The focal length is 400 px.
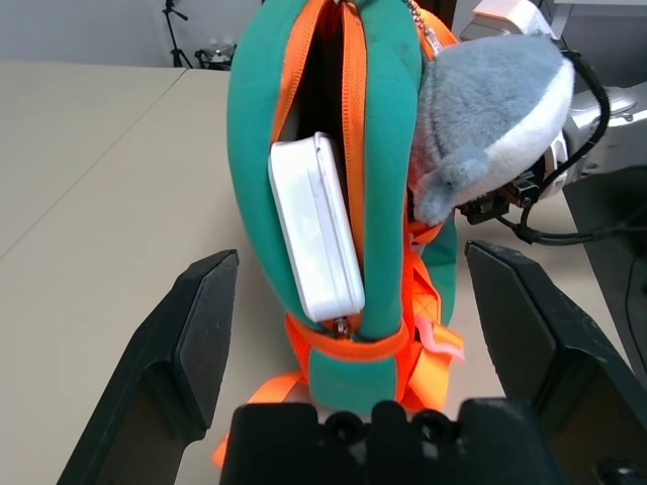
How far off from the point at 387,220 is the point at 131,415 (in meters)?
0.132

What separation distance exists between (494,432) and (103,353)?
1.083 ft

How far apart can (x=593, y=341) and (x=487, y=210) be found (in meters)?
0.222

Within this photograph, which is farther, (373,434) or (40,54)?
(40,54)

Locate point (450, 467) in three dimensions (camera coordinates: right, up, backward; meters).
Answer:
(0.018, -0.031, -0.056)

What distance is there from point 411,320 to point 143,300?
245mm

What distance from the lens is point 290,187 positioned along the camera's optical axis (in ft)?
0.578

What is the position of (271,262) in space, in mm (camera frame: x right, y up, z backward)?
(-27, -8, -203)

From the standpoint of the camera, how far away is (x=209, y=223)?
1.413ft

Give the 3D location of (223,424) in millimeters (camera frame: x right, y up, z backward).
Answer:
(-71, -126, -281)

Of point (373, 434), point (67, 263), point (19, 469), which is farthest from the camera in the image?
point (67, 263)

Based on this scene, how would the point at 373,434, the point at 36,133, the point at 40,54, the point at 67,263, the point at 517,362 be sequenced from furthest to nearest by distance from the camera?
the point at 40,54 → the point at 36,133 → the point at 67,263 → the point at 517,362 → the point at 373,434

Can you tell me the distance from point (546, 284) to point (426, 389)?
0.168 meters

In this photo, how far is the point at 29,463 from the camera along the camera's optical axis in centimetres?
25.8

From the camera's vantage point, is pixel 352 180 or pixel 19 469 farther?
pixel 19 469

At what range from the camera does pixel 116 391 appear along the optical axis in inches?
2.76

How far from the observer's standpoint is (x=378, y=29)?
0.178 m

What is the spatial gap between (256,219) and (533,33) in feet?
0.593

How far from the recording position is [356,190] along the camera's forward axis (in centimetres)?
18.0

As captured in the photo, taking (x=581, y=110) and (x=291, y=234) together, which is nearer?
(x=291, y=234)

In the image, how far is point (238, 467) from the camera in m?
0.056

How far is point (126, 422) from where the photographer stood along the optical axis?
0.067 meters

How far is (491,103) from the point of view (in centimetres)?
16.6
